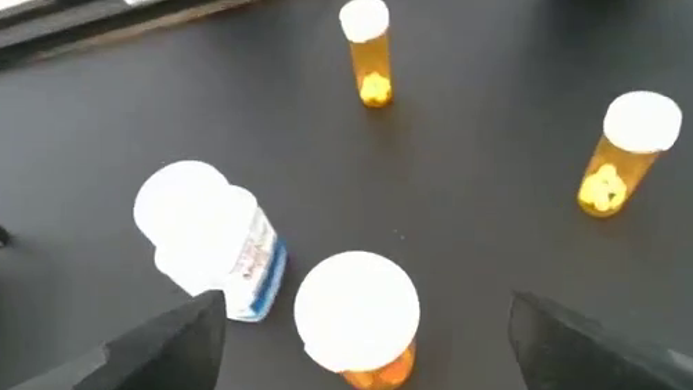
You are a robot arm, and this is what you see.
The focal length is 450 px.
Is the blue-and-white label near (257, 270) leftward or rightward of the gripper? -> left
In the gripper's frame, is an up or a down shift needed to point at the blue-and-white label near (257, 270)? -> down
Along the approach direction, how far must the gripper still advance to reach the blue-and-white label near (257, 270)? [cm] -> about 10.6 cm
